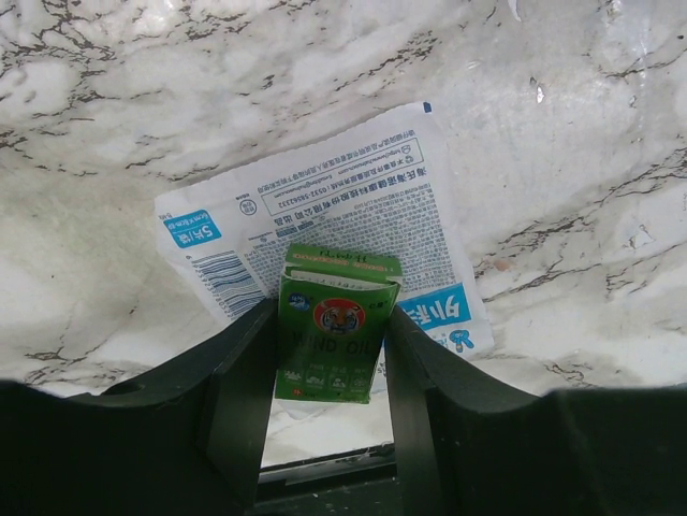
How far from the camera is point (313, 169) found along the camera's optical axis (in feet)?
0.39

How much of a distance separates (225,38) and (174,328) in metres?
0.11

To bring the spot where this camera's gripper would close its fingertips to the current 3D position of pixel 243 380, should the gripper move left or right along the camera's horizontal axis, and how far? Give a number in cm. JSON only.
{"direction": "left", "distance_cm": 1.8}

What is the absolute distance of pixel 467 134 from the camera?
0.431ft

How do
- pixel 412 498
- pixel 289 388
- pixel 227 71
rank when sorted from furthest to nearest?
pixel 289 388, pixel 227 71, pixel 412 498

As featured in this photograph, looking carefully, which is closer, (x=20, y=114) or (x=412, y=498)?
(x=412, y=498)

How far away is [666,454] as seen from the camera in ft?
0.10

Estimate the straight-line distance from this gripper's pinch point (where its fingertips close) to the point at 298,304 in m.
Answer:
0.03

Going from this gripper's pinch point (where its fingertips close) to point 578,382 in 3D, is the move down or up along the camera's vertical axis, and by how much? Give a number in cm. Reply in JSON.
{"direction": "down", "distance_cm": 3.5}

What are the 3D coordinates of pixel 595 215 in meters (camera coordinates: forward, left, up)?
(0.147, -0.088, 0.017)

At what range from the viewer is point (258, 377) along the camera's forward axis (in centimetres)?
11.6

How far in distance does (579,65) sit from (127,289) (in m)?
0.17

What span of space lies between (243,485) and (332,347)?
46 millimetres

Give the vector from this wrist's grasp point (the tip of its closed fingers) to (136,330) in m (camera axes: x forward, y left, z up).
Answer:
(0.020, 0.079, -0.009)

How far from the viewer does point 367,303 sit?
12.3 centimetres

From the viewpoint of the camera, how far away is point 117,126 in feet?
0.42

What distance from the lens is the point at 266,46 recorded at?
11.7 centimetres

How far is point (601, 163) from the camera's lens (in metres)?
0.14

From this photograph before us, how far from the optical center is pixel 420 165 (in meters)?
0.12

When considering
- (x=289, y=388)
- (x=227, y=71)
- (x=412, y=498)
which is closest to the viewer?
(x=412, y=498)

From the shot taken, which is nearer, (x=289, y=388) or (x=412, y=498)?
(x=412, y=498)

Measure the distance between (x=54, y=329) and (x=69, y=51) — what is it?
10.8cm

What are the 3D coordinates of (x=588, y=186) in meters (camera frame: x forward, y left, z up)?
(0.141, -0.082, 0.026)

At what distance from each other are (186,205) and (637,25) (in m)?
0.14

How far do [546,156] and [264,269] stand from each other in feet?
0.32

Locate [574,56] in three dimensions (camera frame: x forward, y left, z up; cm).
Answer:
(12.0, -6.6, 6.0)

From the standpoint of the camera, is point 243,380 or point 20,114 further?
point 20,114
